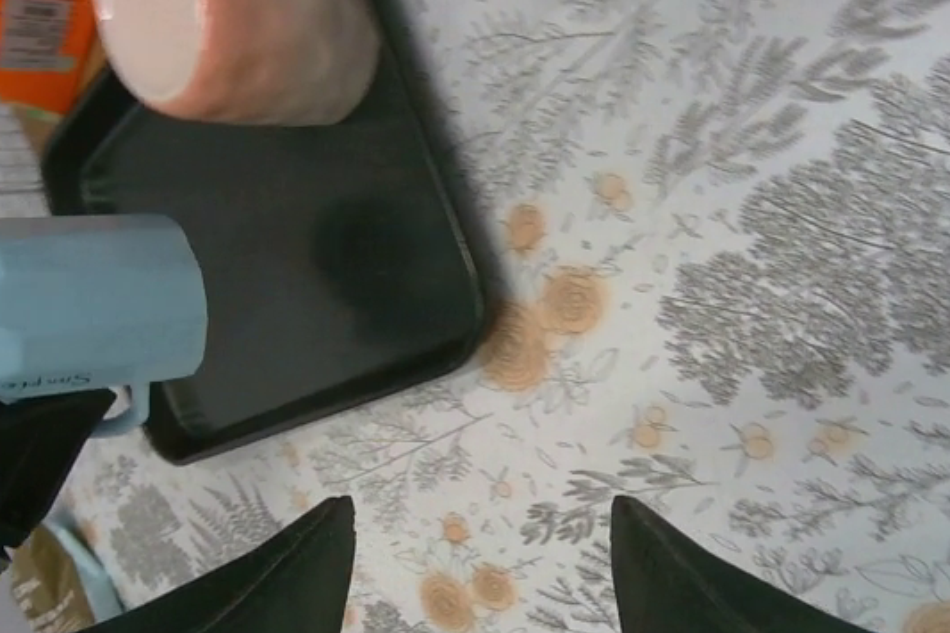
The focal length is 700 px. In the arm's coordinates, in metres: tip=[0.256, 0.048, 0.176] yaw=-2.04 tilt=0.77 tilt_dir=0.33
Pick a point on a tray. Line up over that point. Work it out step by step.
Tray: at (346, 289)
Spot straight below the gripper: (726, 344)
Offset right in the image ≈ -0.208 m
Offset up in the image ≈ 0.000 m
Image right, in the arm's axes = (cos(yaw), sin(yaw)) = (cos(-2.04), sin(-2.04)) = (-0.452, -0.892)
Image up, in the arm's axes = (-sin(yaw), cos(yaw)) = (0.892, -0.452)
Move = offset right · image right + offset up · image up = -0.208 · (-0.452, -0.892) + 0.000 · (0.892, -0.452) = (0.094, 0.186) m
Target = tip + move = (0.256, 0.048) + (0.094, 0.186) = (0.350, 0.234) m
Distance to move = √(0.094² + 0.186²) = 0.208 m
Lined up already (within 0.02 m)? 0.208 ≥ 0.02, so no
